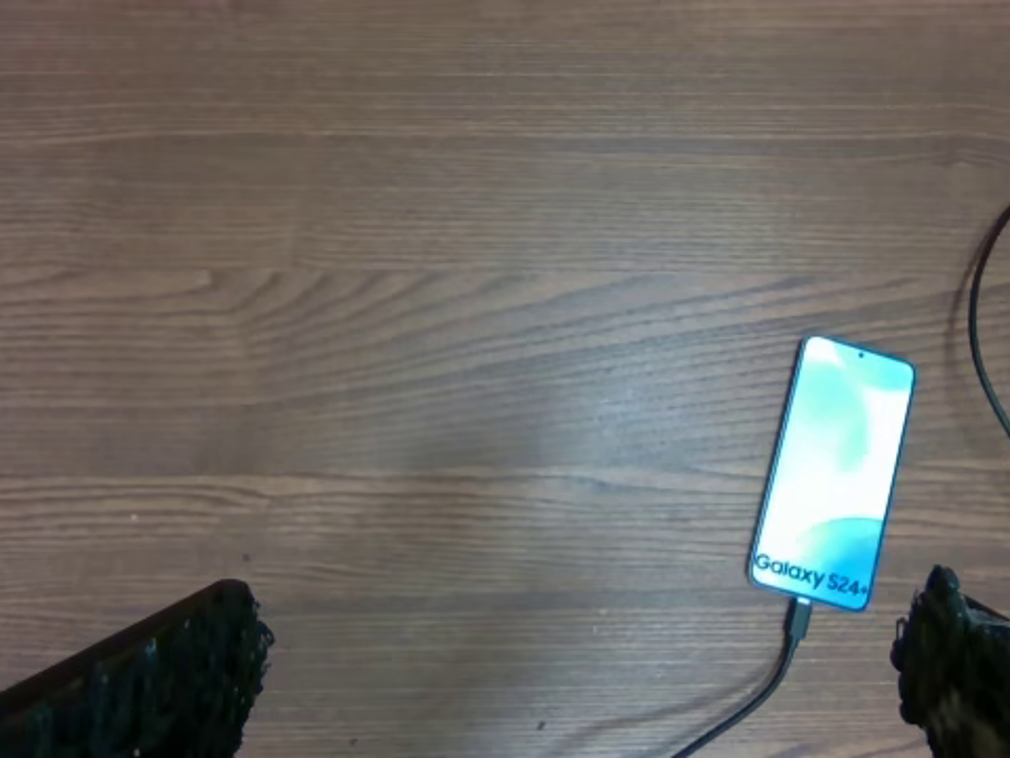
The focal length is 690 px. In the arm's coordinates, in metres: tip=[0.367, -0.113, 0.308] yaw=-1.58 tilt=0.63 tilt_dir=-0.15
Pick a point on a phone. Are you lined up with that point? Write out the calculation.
Phone: pixel (838, 449)
Where the gripper would land, going straight down: (536, 527)
Offset right in the picture ≈ 0.184 m
Offset up in the picture ≈ 0.048 m
Picture right, in the arm's axes = (cos(yaw), sin(yaw)) = (cos(-1.58), sin(-1.58)) = (-0.009, -1.000)
Picture up, in the arm's axes = (-sin(yaw), cos(yaw)) = (1.000, -0.009)
Move = offset right * picture right + offset up * picture up = 0.184 * (-0.009, -1.000) + 0.048 * (1.000, -0.009) = (0.046, -0.184) m
Target = tip + move = (0.367, -0.113) + (0.046, -0.184) = (0.413, -0.297) m
Distance to move = sqrt(0.046^2 + (-0.184)^2) = 0.190 m
Lined up (within 0.02 m)? 0.190 >= 0.02, so no
